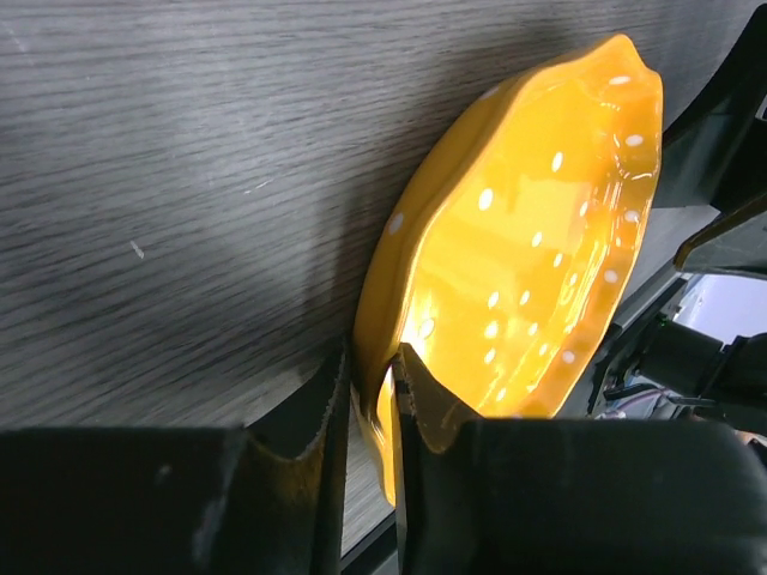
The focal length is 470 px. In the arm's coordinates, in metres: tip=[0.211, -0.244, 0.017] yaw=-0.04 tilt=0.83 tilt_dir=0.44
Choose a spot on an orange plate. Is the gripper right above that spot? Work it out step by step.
Orange plate: pixel (505, 258)
Where the gripper would land: (357, 337)
Error right in the image ≈ 0.070 m
Error up in the image ≈ 0.009 m
Image right, in the arm's axes = (cos(yaw), sin(yaw)) = (cos(-0.04), sin(-0.04)) = (0.999, -0.040)
Image up, in the arm's axes = (-sin(yaw), cos(yaw)) = (0.040, 0.999)
Move = error right × image right + error up × image up = 0.070 × (0.999, -0.040) + 0.009 × (0.040, 0.999) = (0.070, 0.006) m
New position = tip + move = (0.211, -0.244) + (0.070, 0.006) = (0.281, -0.238) m
Distance to move = √(0.070² + 0.006²) = 0.070 m
Lined up (within 0.02 m)? 0.070 ≥ 0.02, so no
